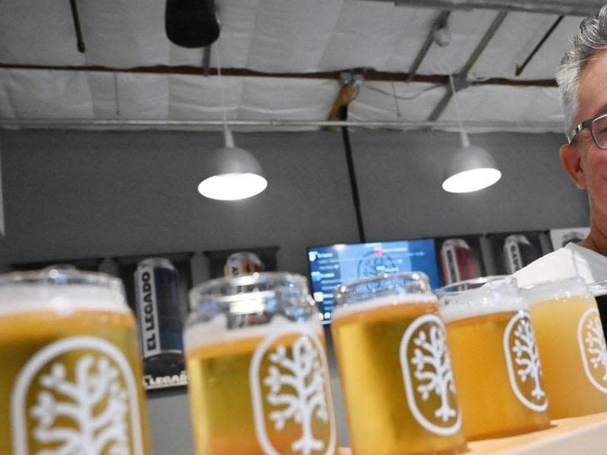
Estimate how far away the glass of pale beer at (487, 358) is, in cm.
73.6
